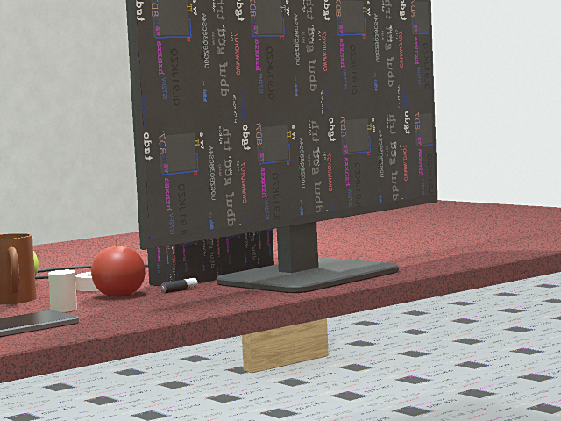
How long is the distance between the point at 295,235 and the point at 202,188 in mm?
195

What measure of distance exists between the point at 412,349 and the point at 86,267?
233.6 centimetres

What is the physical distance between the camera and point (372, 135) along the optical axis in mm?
1895

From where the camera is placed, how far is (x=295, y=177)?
70.23 inches

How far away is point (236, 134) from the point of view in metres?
1.700

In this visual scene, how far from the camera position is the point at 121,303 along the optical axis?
1.678 meters

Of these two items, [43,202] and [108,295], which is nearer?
[108,295]

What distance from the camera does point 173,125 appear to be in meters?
1.623

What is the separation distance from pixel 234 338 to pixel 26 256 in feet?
9.264

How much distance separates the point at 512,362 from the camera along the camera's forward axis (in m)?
3.951

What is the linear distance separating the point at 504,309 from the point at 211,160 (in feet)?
10.883

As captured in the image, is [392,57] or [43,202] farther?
[43,202]

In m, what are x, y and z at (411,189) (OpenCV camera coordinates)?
(0.197, -0.031, 1.965)

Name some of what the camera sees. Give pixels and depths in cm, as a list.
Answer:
- battery (179, 285): 174.4 cm
- cylinder (62, 290): 162.3 cm

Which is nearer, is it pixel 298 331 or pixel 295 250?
pixel 295 250

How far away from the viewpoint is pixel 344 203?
1858 mm

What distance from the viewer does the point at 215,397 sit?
3688 millimetres

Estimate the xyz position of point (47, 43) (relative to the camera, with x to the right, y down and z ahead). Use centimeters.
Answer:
(-98.8, -70.9, 555.2)
